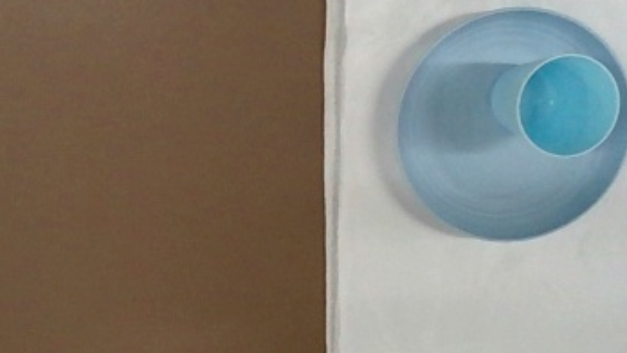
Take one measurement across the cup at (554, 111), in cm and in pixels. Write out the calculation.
Real size ≈ 8.1 cm
Edge pixels: (554, 56), (554, 155)
Size in pixels = 155 − 56 = 99 px
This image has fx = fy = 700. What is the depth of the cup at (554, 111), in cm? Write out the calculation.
Depth = focal length × real size / size in pixels = 700 × 8.1 / 99 = 57.3 cm
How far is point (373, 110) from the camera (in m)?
0.60
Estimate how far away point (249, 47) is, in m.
0.60
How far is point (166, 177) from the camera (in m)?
0.62
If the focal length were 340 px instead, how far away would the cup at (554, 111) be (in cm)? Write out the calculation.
Depth = focal length × real size / size in pixels = 340 × 8.1 / 99 = 27.8 cm
